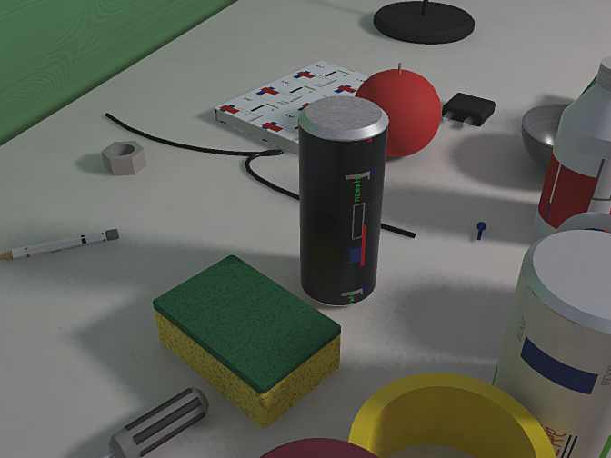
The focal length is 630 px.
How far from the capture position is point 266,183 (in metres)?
0.55

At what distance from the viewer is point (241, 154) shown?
1.946 feet

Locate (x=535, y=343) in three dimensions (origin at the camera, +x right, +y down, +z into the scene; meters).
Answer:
(0.107, 0.054, 0.290)

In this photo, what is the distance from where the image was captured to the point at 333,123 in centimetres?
35.7

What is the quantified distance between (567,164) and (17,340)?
39.0 cm

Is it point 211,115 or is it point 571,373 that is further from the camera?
point 211,115

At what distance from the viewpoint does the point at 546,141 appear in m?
0.59

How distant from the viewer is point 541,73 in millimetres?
757

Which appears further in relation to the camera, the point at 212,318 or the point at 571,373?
the point at 212,318

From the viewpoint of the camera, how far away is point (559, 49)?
0.82m

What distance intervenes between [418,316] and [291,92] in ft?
1.12

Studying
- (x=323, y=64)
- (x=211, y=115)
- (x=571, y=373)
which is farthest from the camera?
(x=323, y=64)

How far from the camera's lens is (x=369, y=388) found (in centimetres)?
37.3

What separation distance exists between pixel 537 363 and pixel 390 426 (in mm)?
80

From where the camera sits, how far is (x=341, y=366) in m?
0.39

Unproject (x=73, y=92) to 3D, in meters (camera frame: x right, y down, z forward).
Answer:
(-0.281, -0.166, 0.778)

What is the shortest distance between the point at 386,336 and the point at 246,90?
1.313ft
